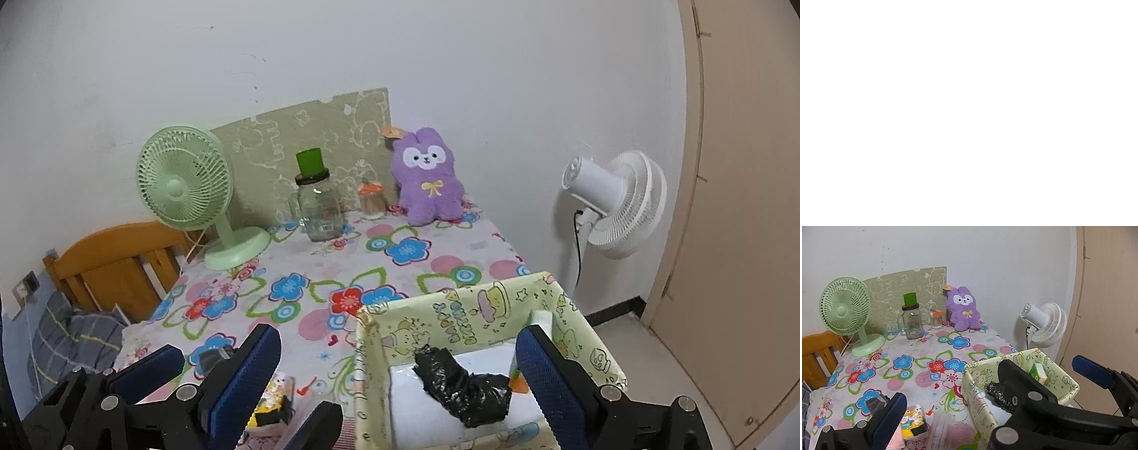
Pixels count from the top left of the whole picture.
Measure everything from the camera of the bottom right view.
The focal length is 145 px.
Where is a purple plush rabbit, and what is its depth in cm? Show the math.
Location: (964, 312)
Endpoints: (950, 312), (975, 305)
Apparent span = √((975 − 950)² + (312 − 305)²) = 26 px
Actual span ≈ 11.7 cm
Distance from the camera = focal length × actual span ÷ apparent span = 145 × 11.7 ÷ 26 = 65.2 cm
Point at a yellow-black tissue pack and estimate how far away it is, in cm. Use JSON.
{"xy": [913, 425], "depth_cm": 24.3}
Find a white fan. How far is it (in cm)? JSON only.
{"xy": [1045, 325], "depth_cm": 71.8}
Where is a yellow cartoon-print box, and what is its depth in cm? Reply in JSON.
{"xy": [976, 400], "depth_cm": 21.8}
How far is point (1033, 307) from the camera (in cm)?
68.6
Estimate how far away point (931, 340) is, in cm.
56.5
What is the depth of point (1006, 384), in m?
0.078
